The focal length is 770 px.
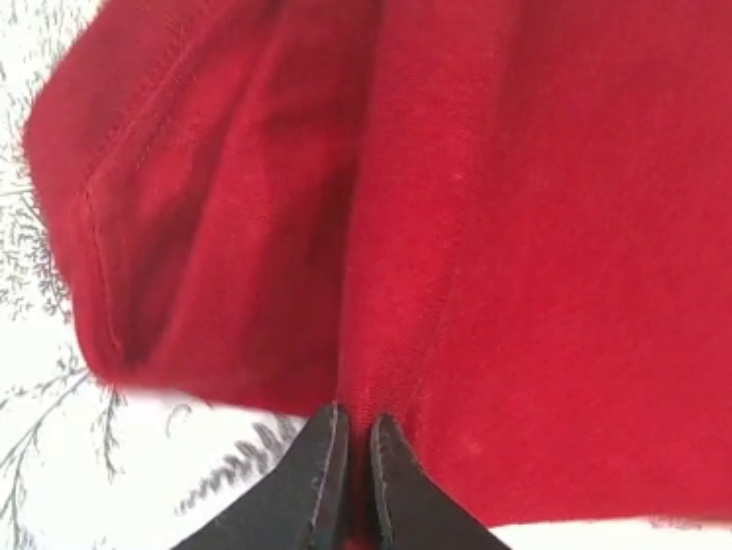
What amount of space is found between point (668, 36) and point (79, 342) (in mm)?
152

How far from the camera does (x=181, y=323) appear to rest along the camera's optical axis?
0.519ft

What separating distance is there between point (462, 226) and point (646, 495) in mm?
94

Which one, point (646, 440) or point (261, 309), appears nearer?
point (261, 309)

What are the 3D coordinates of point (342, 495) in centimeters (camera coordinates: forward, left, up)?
(10.7, 0.3, -3.1)

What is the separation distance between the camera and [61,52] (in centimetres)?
16.7

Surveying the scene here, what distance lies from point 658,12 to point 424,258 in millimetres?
85

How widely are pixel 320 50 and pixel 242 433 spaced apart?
0.297ft

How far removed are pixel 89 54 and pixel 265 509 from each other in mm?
115

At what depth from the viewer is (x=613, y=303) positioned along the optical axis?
0.599ft

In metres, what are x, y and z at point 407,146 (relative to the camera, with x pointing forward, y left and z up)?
(0.155, -0.008, 0.025)

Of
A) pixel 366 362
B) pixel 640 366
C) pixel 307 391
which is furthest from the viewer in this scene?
pixel 640 366

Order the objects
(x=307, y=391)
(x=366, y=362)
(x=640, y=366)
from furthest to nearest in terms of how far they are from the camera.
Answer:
(x=640, y=366) > (x=307, y=391) > (x=366, y=362)

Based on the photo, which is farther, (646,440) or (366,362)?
(646,440)

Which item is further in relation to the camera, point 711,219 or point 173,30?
point 711,219

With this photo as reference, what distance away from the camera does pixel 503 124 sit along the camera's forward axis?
0.560ft

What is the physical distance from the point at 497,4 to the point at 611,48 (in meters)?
0.033

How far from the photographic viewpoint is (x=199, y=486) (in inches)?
7.17

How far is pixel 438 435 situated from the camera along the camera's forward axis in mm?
173

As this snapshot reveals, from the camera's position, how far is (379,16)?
16.4 centimetres

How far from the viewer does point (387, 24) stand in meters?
0.159

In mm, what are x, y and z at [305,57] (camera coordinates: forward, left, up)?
(165, 13, 45)

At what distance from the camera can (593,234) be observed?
0.180 meters
